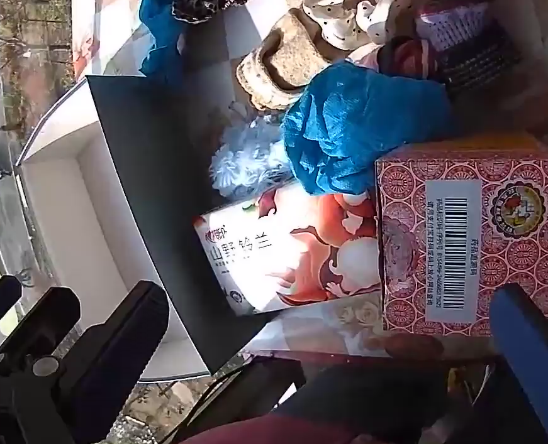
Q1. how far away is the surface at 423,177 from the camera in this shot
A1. 139 mm from the camera.

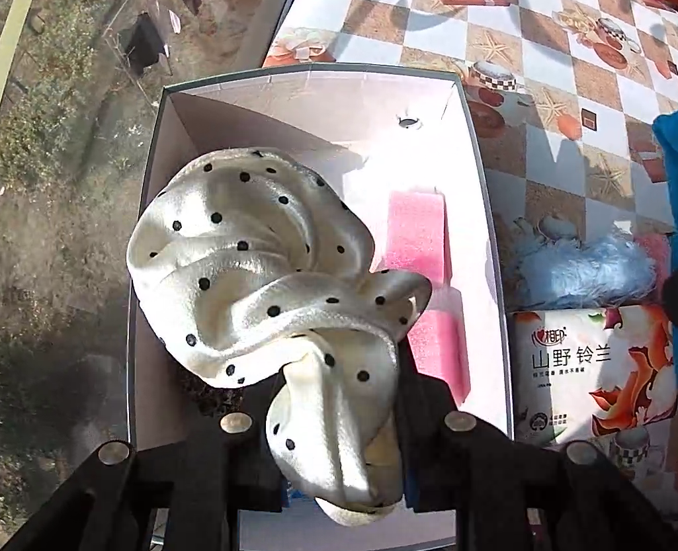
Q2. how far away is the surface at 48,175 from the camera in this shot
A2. 1125 mm from the camera.

